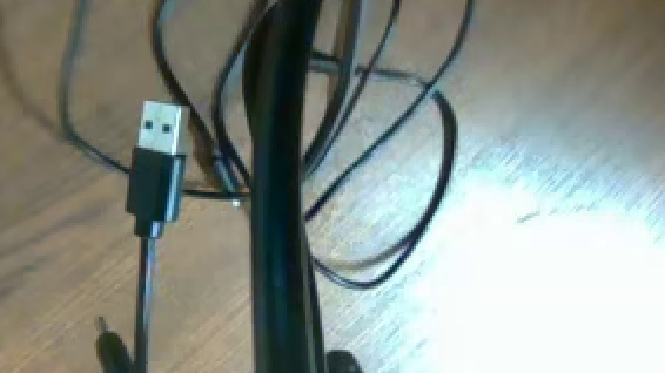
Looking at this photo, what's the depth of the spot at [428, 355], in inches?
15.2
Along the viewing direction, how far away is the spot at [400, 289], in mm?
377
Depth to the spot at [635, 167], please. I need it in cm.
40.8
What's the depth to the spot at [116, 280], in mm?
335
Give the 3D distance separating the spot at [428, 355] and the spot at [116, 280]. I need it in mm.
156
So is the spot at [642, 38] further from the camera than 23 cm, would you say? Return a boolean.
True
